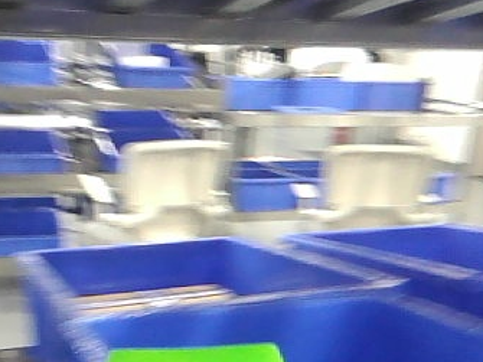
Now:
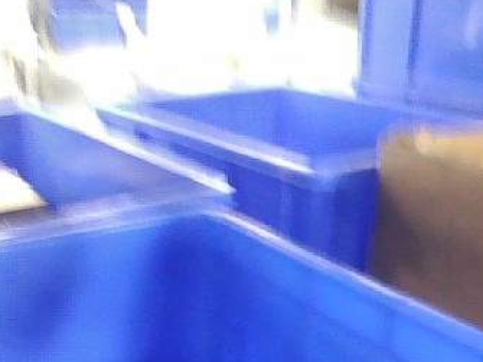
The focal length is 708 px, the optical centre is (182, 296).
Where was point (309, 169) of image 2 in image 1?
[466, 276]
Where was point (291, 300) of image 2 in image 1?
[449, 360]
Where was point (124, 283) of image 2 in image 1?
[311, 346]
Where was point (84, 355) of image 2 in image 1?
out of view
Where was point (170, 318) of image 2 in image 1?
out of view
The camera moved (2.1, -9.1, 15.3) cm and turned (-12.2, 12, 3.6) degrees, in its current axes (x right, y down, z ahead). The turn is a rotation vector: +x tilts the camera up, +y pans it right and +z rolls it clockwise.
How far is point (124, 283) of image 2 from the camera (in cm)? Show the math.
Same point in image 1: (311, 346)
Lens distortion: small
Corrected for the turn = (311, 346) rotated by (12.2, -12, -3.6) degrees = (159, 191)
Disparity in y = 191 - 283 = -92 px
Pixels from centre = 191 - 296 = -105 px
Depth = (focal length * move down - pixels from centre * move ahead) / disparity = (708 * (-9.1) - (-105) * 15.3) / (-92) = (-6442.8 - (-1606.5)) / (-92) = -4836.3 / (-92) = 52.6 cm
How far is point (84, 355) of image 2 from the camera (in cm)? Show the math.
Same point in image 1: out of view, so can't triangulate
Depth by eye: about 52.2 cm
